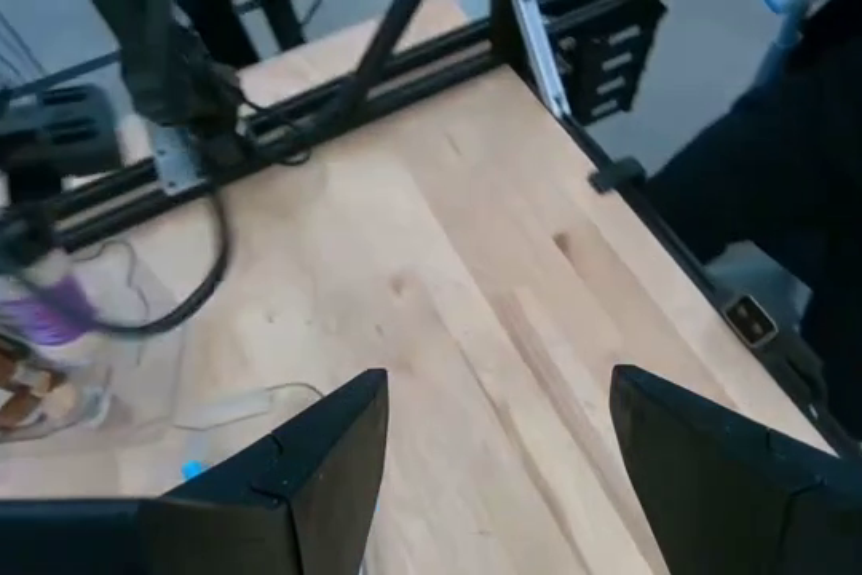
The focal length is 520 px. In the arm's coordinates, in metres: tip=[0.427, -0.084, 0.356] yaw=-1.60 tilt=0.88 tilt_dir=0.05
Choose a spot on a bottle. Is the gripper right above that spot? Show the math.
Bottle: pixel (42, 307)
Where the gripper would land: (502, 539)
Offset right in the image ≈ -0.333 m
Offset up in the image ≈ 0.144 m
Image right, in the arm's axes = (cos(yaw), sin(yaw)) = (cos(-1.60), sin(-1.60)) = (-0.029, -1.000)
Image up, in the arm's axes = (-sin(yaw), cos(yaw)) = (1.000, -0.029)
Move = offset right × image right + offset up × image up = -0.333 × (-0.029, -1.000) + 0.144 × (1.000, -0.029) = (0.154, 0.329) m
New position = tip + move = (0.427, -0.084) + (0.154, 0.329) = (0.581, 0.245) m
Distance to move = √(0.154² + 0.329²) = 0.363 m
Lined up (within 0.02 m)? 0.363 ≥ 0.02, so no
